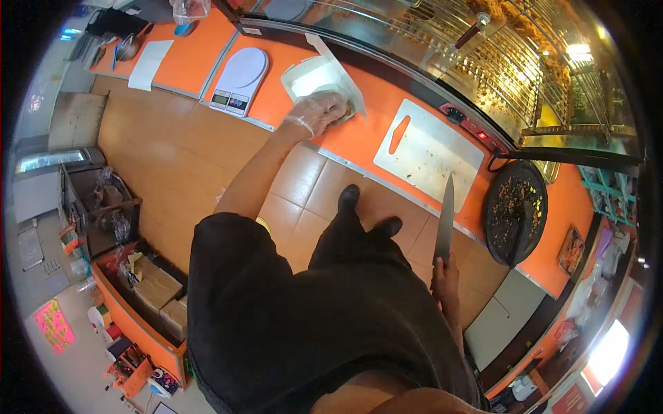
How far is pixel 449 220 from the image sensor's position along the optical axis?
1.583 ft

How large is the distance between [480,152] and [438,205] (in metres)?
0.22

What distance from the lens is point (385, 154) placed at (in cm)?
52.3

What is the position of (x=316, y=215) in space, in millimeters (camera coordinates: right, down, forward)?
(-86, 26, 1452)

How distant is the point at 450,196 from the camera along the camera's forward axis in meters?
0.48

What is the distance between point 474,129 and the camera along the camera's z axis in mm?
437

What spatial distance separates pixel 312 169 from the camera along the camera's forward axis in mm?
1392

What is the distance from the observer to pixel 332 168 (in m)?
1.38

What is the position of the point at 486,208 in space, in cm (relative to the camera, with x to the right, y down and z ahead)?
(47.1, -1.0, 50.8)

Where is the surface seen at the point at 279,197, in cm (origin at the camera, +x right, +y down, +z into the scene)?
(-34.9, -10.2, 144.5)

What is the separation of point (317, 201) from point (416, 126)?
99.6cm

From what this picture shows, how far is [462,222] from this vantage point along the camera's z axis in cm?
54.9

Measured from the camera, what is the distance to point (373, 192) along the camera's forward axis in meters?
1.36

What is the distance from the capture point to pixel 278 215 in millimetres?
1473
